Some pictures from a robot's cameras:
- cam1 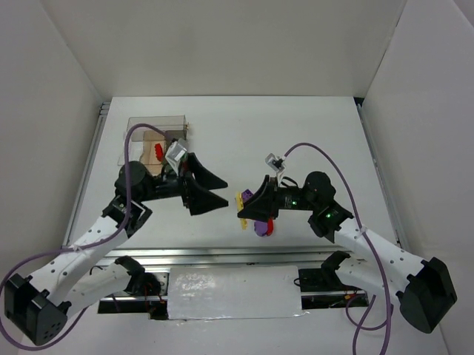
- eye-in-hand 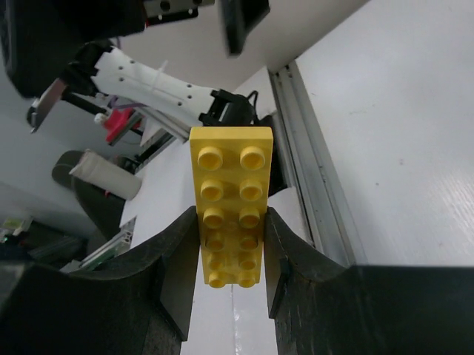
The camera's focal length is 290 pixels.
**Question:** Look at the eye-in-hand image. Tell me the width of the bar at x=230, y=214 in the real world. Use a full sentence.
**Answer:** The real width of the bar at x=230, y=214 is roughly 0.031 metres.

